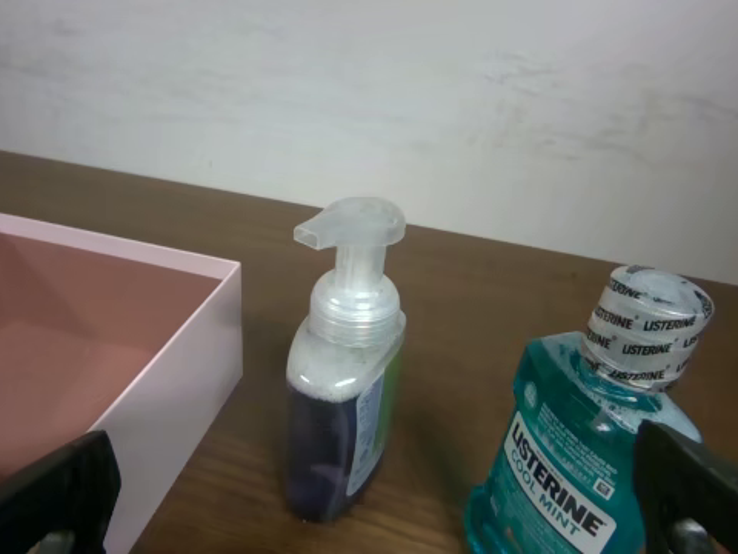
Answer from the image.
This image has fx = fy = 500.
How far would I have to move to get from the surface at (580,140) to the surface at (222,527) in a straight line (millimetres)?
505 millimetres
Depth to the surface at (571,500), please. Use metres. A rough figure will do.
0.18 metres
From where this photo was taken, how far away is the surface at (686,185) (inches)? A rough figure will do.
22 inches
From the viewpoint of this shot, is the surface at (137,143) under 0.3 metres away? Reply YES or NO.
NO
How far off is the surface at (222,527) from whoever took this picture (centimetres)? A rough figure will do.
25 centimetres
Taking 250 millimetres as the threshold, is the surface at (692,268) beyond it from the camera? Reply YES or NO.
YES
